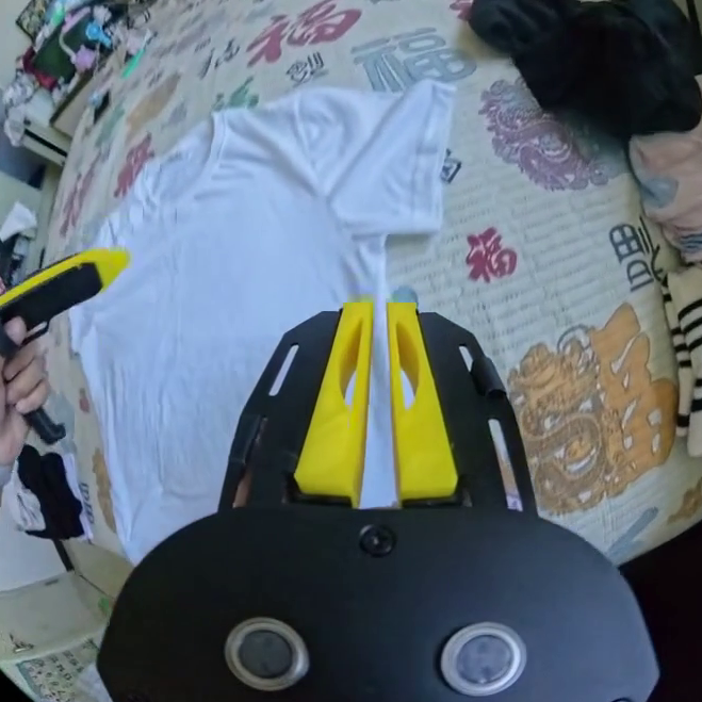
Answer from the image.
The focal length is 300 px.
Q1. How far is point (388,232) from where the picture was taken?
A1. The depth is 25.3 centimeters.

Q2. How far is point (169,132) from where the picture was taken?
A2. The depth is 37.0 centimeters.

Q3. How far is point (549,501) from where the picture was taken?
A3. The depth is 20.4 centimeters.

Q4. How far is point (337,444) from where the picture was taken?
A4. The depth is 7.1 centimeters.

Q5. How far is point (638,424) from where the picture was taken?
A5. The depth is 18.5 centimeters.

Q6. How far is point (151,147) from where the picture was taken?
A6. The depth is 38.6 centimeters.

